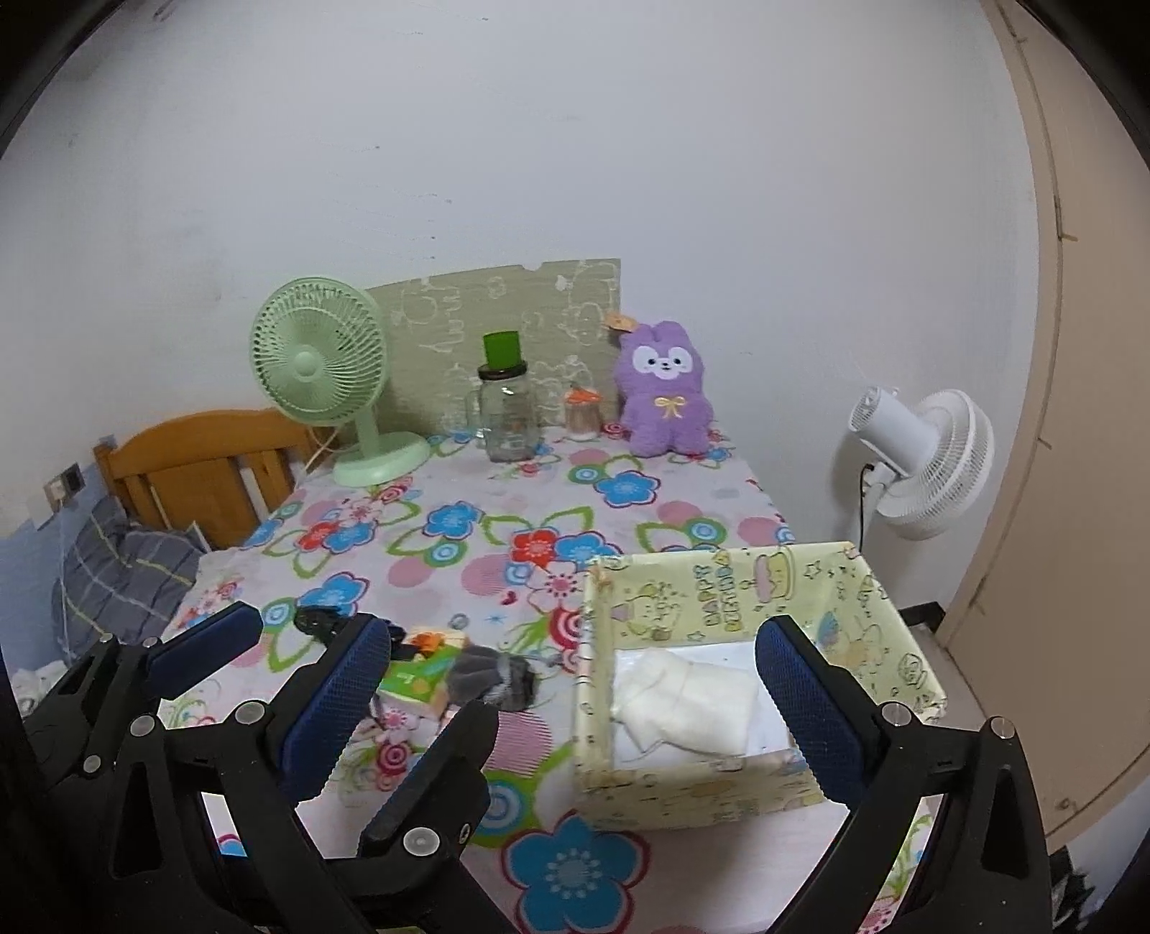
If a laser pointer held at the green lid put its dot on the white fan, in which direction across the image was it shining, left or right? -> right
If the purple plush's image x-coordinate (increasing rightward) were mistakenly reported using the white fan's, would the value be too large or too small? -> too large
